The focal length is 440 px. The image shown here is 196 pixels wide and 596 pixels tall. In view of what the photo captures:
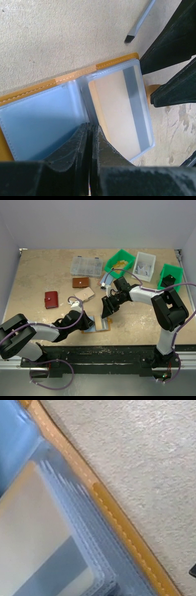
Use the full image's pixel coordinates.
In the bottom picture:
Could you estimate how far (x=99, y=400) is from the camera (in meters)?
0.159

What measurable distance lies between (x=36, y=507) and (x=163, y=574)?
0.052 meters

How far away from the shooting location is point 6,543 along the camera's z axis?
176 millimetres

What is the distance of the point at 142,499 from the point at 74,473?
3.0 centimetres

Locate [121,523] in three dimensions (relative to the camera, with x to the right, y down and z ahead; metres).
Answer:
(0.008, 0.010, 0.160)

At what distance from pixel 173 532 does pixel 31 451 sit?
64 millimetres

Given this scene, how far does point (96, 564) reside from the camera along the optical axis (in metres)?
0.147

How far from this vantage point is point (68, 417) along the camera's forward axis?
0.552ft

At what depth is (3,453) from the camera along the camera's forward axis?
181 mm

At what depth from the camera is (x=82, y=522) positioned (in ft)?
0.509

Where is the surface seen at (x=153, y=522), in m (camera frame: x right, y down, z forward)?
(0.019, 0.009, 0.154)

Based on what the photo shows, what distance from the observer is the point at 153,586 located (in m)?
0.154

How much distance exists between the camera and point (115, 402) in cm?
15.5

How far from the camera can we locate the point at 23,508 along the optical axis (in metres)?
0.169

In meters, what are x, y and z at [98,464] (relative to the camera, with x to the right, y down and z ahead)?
(0.000, -0.012, 0.163)

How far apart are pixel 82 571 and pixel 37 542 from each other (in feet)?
0.081
